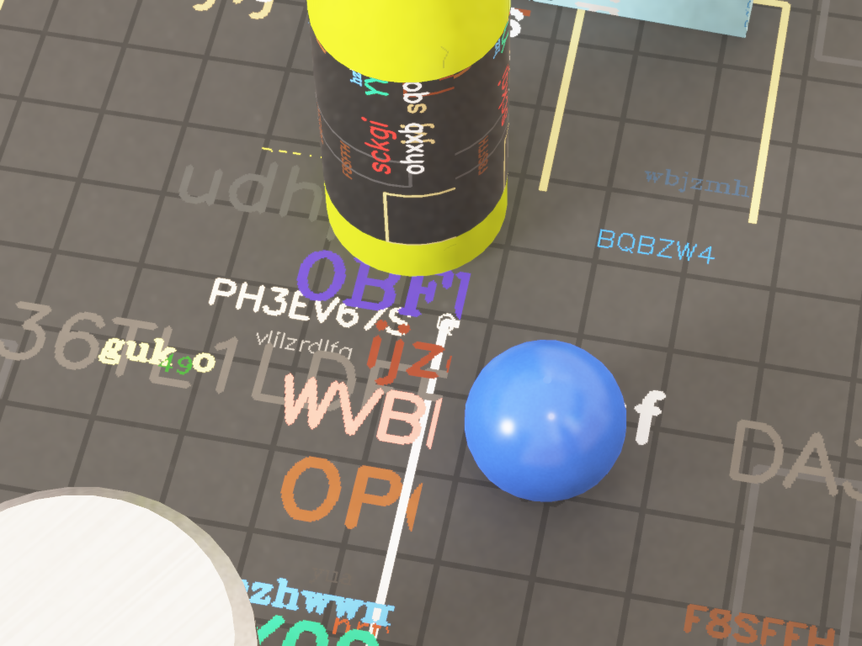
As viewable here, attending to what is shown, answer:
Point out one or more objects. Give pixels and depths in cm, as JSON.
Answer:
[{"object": "ball", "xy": [545, 420], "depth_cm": 56.9}]

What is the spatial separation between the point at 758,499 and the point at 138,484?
15.6cm

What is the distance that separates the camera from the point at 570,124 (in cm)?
66.1

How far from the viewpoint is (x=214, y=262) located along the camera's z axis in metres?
0.639

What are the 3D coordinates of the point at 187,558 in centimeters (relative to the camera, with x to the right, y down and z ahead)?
(-4.8, 4.6, 47.1)

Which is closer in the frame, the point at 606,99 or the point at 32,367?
the point at 32,367

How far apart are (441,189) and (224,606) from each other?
0.556ft

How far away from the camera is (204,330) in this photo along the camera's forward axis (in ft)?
2.060

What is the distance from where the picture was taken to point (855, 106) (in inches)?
26.09

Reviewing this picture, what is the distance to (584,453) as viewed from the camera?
0.573m

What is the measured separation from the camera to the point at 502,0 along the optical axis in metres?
0.561

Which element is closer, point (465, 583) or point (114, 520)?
point (114, 520)

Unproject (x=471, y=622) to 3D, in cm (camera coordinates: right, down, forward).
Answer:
(1.0, 7.3, 58.3)

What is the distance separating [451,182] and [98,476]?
0.380 feet

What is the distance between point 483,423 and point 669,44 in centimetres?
15.3

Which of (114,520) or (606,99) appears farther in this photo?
(606,99)

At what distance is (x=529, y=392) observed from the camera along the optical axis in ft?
1.874

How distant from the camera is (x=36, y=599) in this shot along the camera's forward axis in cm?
46.7
